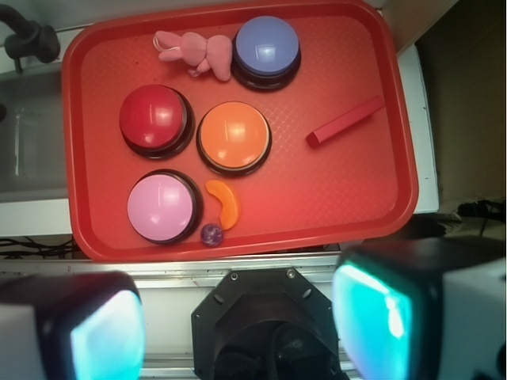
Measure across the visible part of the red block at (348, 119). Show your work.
True size ≈ 9.9 cm
Edge pixels: (308, 142), (382, 100)
Size in the image = √((382 - 308)² + (142 - 100)²) = 85 px
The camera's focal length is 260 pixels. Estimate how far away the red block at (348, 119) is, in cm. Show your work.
Distance from the camera = focal length × true size / size in the image = 260 × 9.9 / 85 = 30.3 cm
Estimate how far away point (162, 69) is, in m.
0.321
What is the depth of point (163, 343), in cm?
29.8
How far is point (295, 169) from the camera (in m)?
0.314
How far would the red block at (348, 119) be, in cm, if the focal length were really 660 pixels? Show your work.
Distance from the camera = focal length × true size / size in the image = 660 × 9.9 / 85 = 76.9 cm
